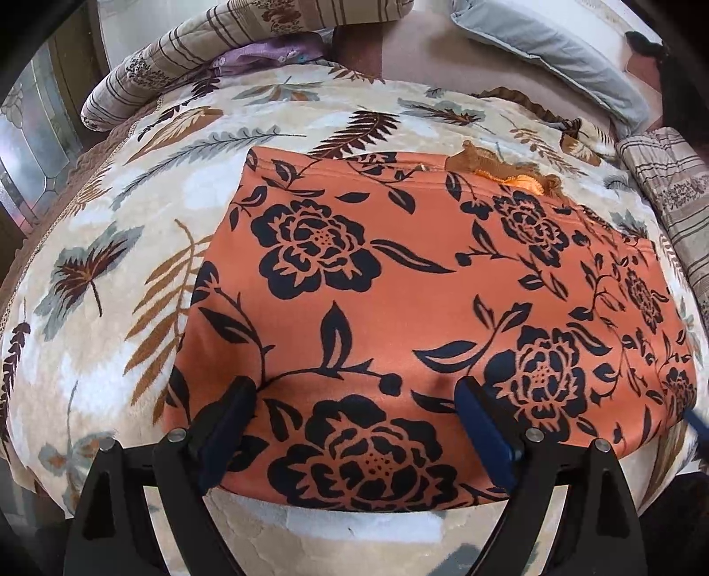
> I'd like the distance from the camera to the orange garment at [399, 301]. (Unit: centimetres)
From the viewpoint of this photo, the orange garment at [399, 301] is 14 cm away.
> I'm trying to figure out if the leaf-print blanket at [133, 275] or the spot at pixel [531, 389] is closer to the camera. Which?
Of the leaf-print blanket at [133, 275] and the spot at pixel [531, 389], the camera is closer to the spot at pixel [531, 389].
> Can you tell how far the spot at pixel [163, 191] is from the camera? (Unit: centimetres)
From the viewpoint of this photo, the spot at pixel [163, 191] is 21 cm away.
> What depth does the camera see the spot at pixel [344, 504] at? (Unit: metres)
The range from the camera to the spot at pixel [344, 504] is 0.09 m.
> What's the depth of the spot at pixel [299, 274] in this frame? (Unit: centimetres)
In this image, the depth of the spot at pixel [299, 274] is roughly 14 cm.
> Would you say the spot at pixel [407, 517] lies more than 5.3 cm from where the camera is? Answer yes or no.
Yes.
